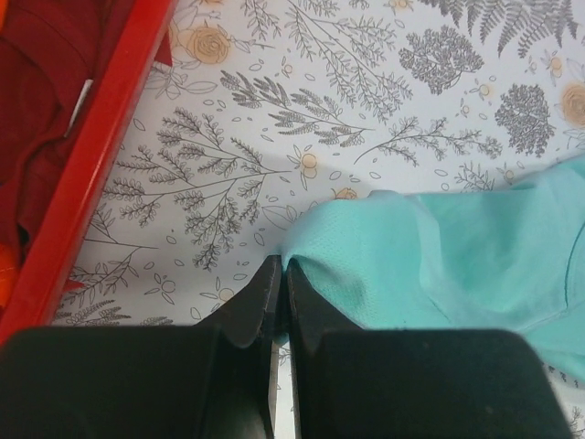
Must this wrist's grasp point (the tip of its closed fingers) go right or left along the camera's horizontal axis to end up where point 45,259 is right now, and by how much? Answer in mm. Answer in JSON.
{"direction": "left", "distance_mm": 96}

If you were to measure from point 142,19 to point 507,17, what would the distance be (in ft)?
0.990

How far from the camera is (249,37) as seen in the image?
0.818 feet

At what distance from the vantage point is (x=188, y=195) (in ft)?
0.762

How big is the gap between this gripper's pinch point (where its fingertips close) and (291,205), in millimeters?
102

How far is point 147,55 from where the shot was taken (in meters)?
0.157

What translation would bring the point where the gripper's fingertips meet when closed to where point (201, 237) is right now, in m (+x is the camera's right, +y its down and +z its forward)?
(-0.053, -0.009, 0.083)

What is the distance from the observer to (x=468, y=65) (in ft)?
0.944

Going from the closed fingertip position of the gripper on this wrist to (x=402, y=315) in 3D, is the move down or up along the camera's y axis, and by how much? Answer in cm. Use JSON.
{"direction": "down", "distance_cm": 3.3}

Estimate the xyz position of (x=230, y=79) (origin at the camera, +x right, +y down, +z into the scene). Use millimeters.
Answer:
(-37, -98, 244)

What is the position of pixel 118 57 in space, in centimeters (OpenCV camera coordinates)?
(-7.2, -7.1, 15.3)

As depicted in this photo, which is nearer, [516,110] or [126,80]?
[126,80]

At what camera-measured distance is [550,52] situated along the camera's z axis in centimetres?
30.7

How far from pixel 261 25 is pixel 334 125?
8.7cm

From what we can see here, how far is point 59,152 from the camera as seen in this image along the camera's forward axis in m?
0.150

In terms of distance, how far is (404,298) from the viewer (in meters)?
0.201

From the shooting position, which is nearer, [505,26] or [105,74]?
[105,74]

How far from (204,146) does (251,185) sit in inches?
1.58

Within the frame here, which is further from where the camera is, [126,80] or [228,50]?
[228,50]

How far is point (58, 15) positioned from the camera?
15.2 centimetres

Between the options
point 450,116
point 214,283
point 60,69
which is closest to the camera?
point 60,69

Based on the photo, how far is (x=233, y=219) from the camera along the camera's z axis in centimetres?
23.7

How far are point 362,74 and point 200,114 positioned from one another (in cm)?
12.3

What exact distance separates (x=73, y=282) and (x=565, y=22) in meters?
0.437

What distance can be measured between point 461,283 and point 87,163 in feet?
0.717

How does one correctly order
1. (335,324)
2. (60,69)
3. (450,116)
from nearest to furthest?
(335,324), (60,69), (450,116)

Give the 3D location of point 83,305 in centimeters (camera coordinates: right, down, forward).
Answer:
(-12.1, 5.0, 21.4)
